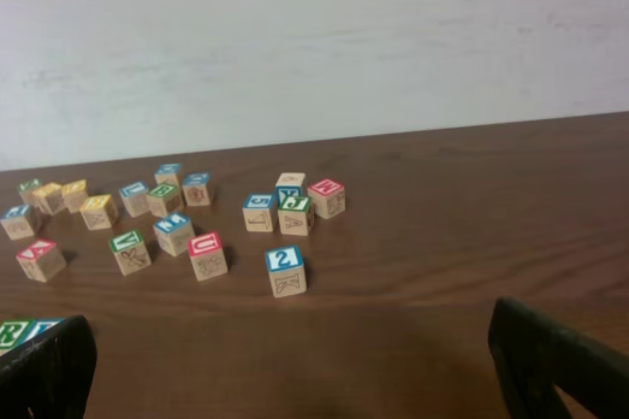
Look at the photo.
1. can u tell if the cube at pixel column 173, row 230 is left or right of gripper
Left.
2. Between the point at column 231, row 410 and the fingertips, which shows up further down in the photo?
The point at column 231, row 410.
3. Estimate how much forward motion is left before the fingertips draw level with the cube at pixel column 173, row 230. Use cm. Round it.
27 cm.
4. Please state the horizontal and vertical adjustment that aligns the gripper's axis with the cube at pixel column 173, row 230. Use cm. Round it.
Left by 11 cm and down by 12 cm.
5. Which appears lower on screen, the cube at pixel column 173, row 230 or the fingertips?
The fingertips.
